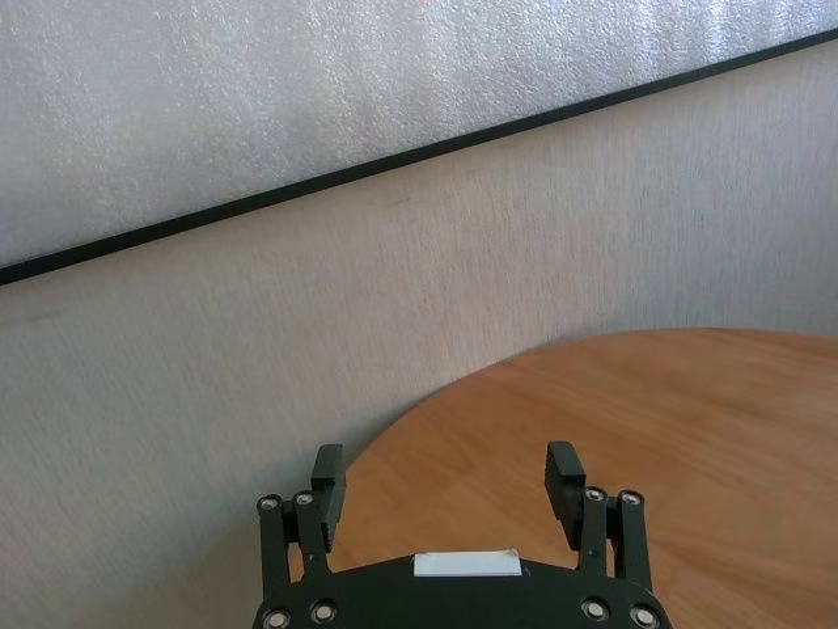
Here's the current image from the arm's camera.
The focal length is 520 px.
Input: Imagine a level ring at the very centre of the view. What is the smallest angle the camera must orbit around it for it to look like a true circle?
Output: 65 degrees.
